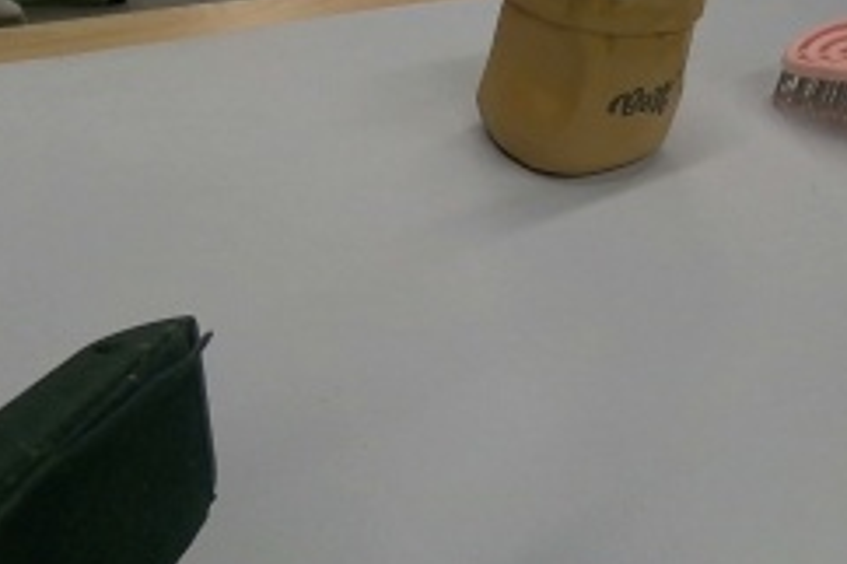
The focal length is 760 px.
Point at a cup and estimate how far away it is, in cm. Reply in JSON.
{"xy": [593, 43], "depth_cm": 27.3}
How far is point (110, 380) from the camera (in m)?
0.068
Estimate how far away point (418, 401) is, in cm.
20.8
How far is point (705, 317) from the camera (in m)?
0.251
